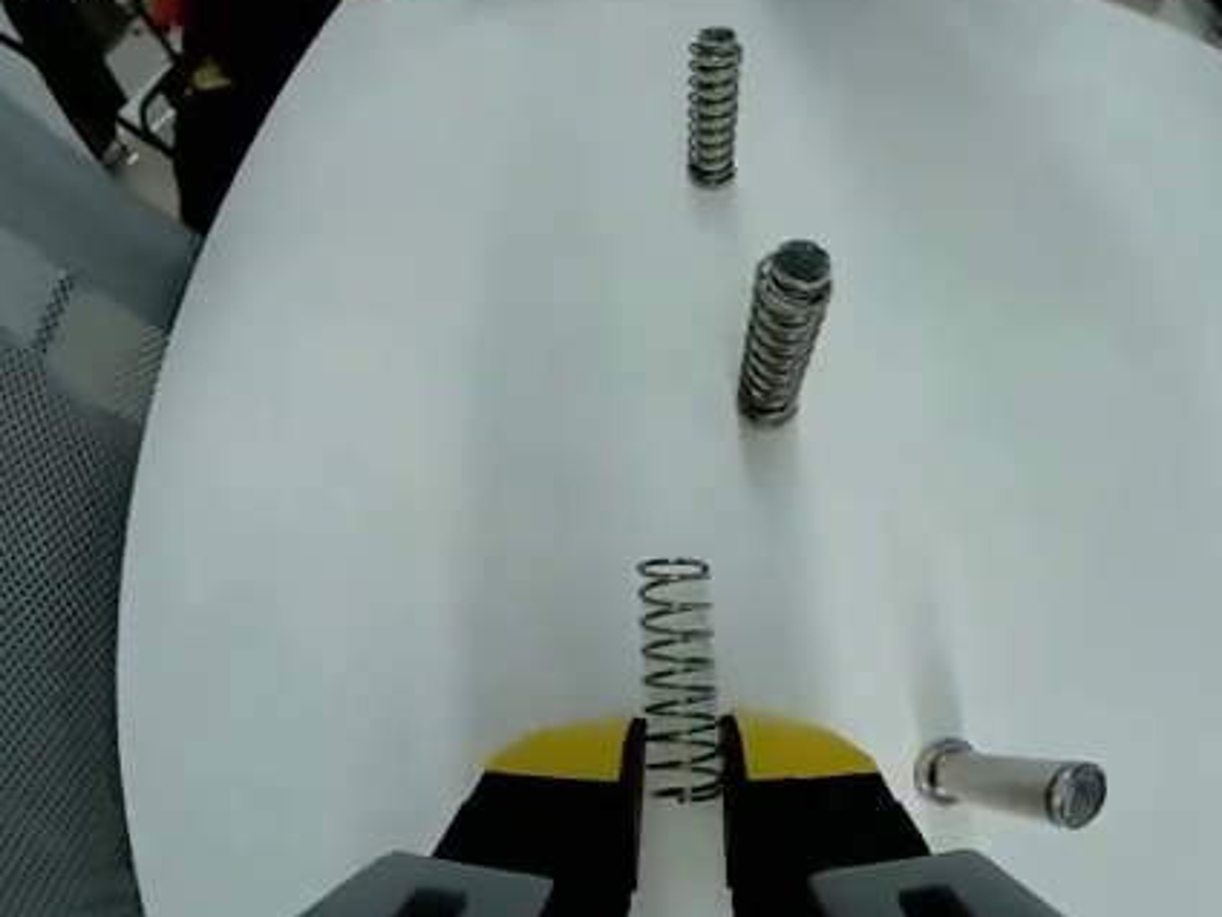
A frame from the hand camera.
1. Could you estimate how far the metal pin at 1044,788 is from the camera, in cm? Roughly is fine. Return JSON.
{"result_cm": 8}
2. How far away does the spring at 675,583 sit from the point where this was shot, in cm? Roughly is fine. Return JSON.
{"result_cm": 14}
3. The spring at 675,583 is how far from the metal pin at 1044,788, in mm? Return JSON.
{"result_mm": 94}
